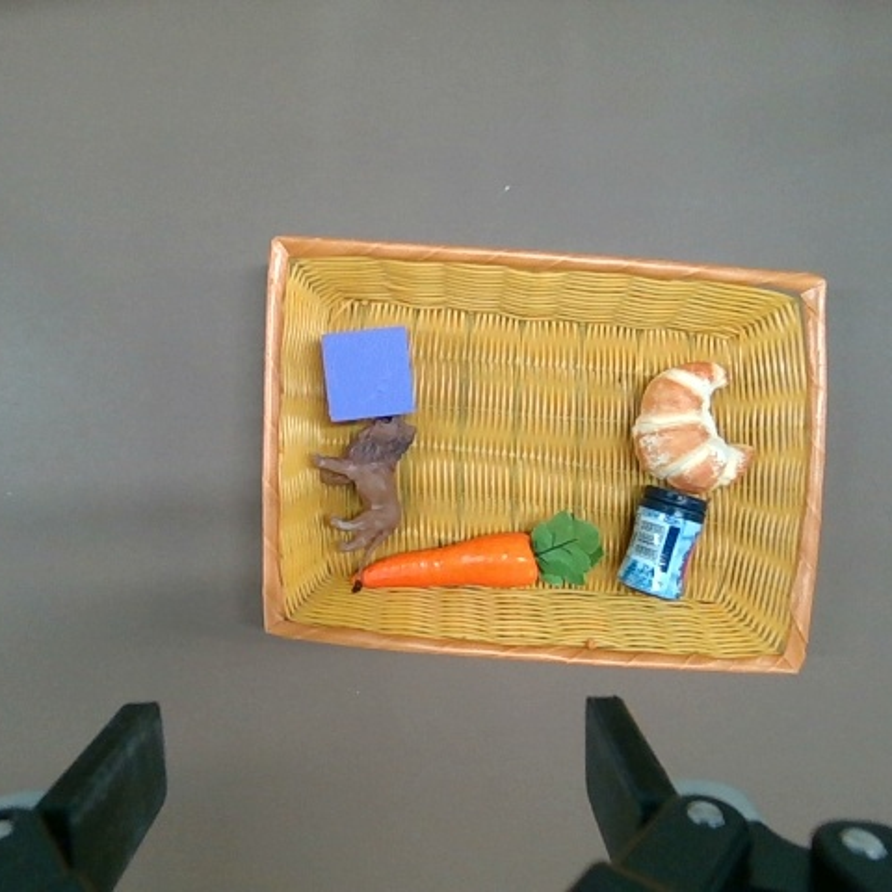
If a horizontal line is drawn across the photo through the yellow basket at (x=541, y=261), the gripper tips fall below it.
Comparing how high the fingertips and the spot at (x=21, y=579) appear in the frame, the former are lower.
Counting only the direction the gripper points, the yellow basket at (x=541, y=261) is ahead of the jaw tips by 34 centimeters.
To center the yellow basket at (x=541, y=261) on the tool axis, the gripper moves 9 centimeters right and 15 centimeters up.
